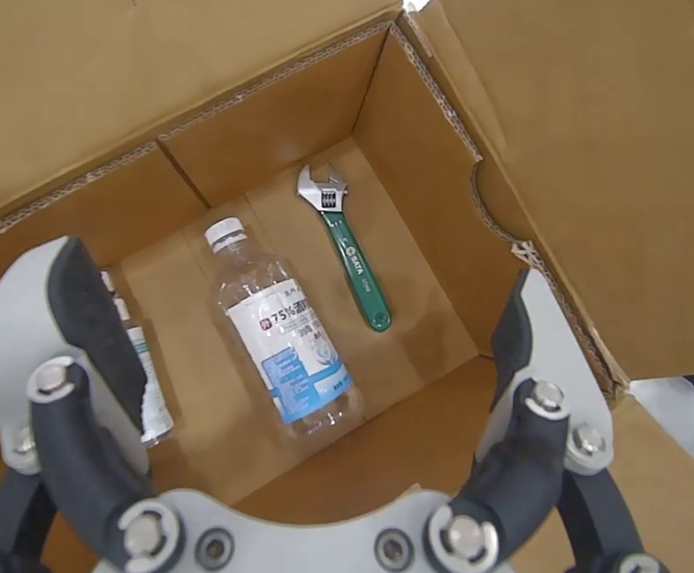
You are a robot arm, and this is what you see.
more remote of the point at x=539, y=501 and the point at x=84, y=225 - the point at x=84, y=225
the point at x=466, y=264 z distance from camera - 0.28m
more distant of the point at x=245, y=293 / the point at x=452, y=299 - the point at x=452, y=299
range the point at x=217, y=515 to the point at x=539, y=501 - 0.05m
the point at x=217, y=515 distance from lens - 0.06m
